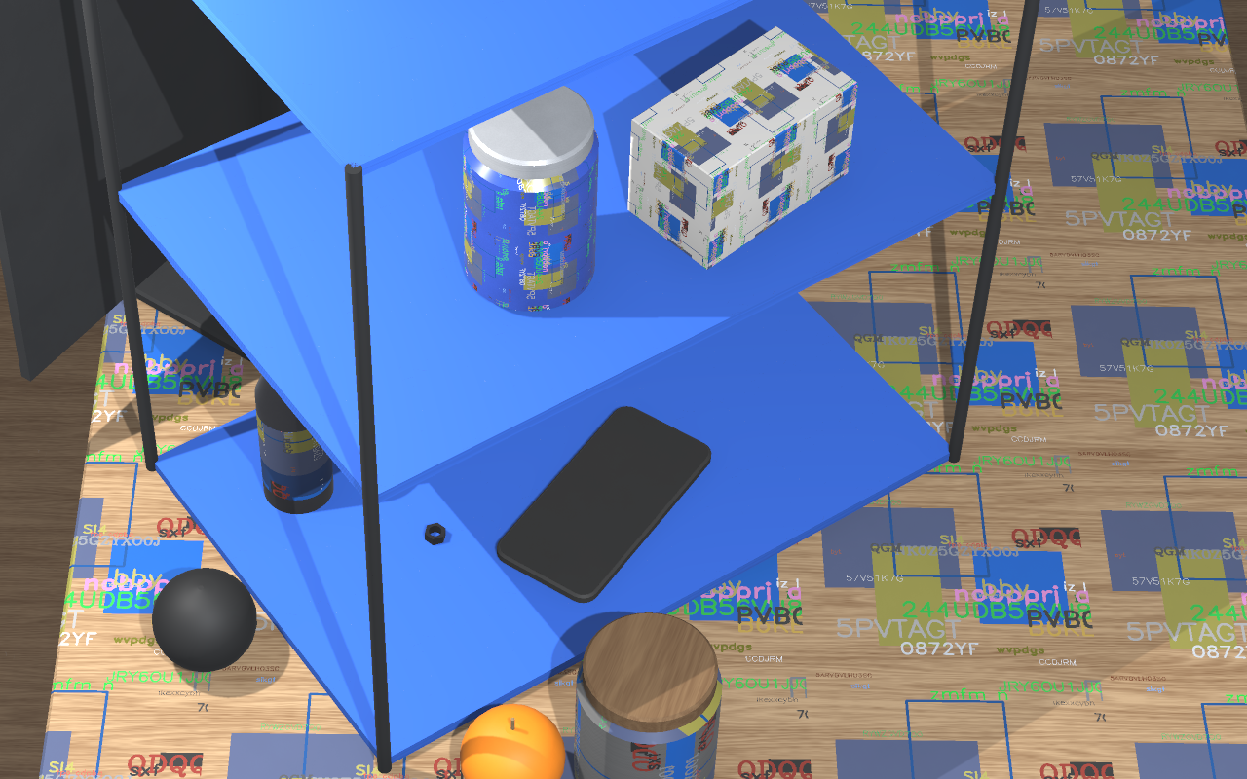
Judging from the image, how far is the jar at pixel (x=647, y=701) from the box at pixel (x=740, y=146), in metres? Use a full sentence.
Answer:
A string stretched from the jar at pixel (x=647, y=701) to the box at pixel (x=740, y=146) would measure 0.34 m.
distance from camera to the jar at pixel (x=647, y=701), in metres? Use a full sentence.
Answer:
The z-distance from the camera to the jar at pixel (x=647, y=701) is 1.79 m.
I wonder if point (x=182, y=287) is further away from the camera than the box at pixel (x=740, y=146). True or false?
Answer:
true
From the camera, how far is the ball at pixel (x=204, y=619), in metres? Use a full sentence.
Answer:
The depth of the ball at pixel (x=204, y=619) is 1.89 m.
